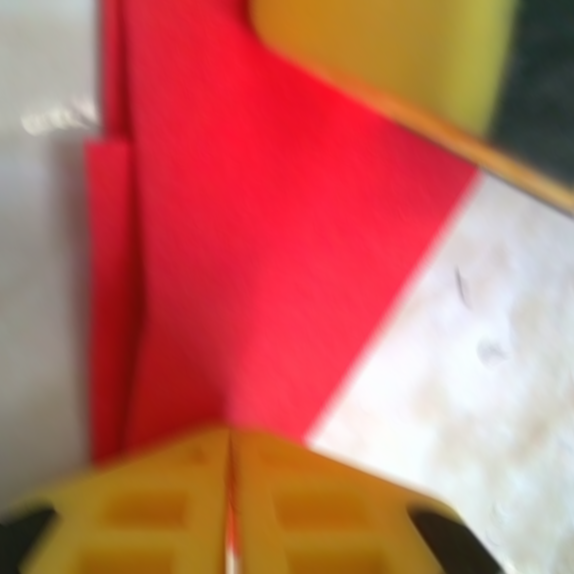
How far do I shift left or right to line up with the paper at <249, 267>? Right 0.1in.
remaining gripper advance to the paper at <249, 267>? 0.4in.
